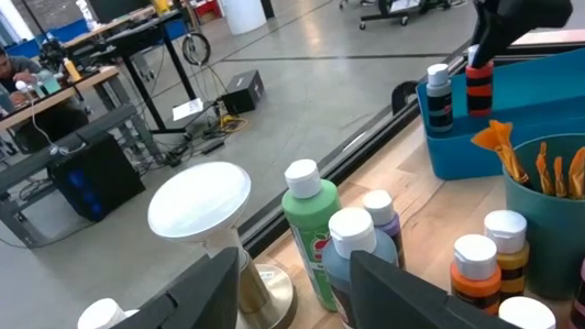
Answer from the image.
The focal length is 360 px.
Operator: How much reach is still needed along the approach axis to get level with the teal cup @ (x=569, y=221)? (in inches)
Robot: Still 5.1 in.
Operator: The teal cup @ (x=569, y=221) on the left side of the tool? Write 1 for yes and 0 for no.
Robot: 0
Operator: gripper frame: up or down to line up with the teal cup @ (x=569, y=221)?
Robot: You'd move down.
